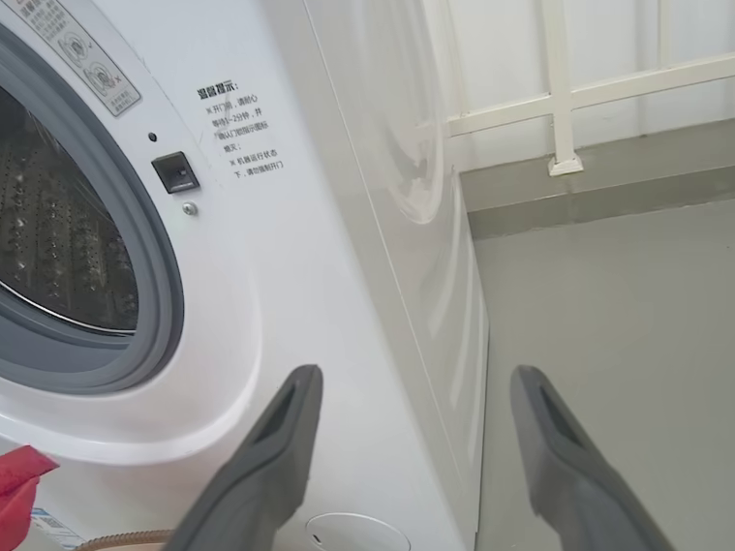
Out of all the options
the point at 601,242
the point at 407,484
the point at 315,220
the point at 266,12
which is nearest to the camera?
the point at 266,12

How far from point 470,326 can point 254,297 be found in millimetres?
333

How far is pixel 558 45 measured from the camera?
0.813 meters

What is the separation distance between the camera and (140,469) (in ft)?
1.423

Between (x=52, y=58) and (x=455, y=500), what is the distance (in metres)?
0.402

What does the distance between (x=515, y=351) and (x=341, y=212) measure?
0.523 metres

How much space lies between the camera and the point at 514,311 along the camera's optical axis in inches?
30.57

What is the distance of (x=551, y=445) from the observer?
7.3cm

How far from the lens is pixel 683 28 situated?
2.637ft

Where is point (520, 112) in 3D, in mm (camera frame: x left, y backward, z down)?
(-286, -883, -304)

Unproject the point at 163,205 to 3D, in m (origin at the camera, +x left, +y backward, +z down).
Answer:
(0.120, -0.289, -0.041)

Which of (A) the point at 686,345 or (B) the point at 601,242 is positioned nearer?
(A) the point at 686,345

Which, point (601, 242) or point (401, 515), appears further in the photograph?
point (601, 242)

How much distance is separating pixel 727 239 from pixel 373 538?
76.6 centimetres

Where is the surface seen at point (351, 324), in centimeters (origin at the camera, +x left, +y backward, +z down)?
(1.0, -28.2, 3.0)

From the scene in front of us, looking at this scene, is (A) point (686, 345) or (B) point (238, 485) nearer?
(B) point (238, 485)

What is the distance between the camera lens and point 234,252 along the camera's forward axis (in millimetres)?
291

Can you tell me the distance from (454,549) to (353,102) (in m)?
0.373

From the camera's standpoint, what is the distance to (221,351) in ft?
1.141

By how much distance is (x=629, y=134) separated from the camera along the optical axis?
963mm

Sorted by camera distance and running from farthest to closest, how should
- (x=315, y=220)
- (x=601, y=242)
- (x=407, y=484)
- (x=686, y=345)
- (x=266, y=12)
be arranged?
(x=601, y=242) > (x=686, y=345) > (x=407, y=484) > (x=315, y=220) > (x=266, y=12)

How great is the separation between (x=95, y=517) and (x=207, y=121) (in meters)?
0.501

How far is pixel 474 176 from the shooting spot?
1.042 meters
